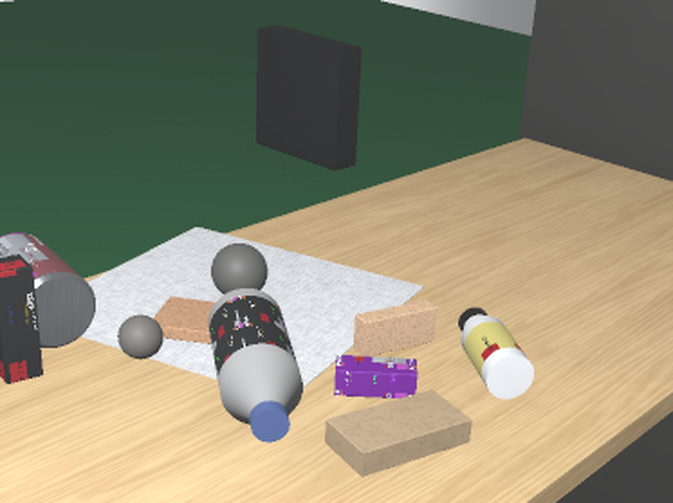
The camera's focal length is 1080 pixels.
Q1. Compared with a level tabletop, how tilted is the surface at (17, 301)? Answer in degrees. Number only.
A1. 90

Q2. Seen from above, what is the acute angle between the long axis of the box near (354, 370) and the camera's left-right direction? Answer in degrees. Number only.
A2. 2

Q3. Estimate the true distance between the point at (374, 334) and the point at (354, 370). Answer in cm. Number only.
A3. 7.8

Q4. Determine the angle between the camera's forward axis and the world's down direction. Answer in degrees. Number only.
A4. 67

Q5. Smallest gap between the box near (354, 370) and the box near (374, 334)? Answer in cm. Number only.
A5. 4.3

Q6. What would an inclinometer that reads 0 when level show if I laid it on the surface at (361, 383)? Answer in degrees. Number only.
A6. 90

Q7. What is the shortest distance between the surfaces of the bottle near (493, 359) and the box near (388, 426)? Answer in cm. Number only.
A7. 5.4

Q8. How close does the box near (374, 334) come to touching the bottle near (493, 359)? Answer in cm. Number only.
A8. 2.2

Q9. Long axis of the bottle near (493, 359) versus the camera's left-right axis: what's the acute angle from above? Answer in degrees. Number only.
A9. 79

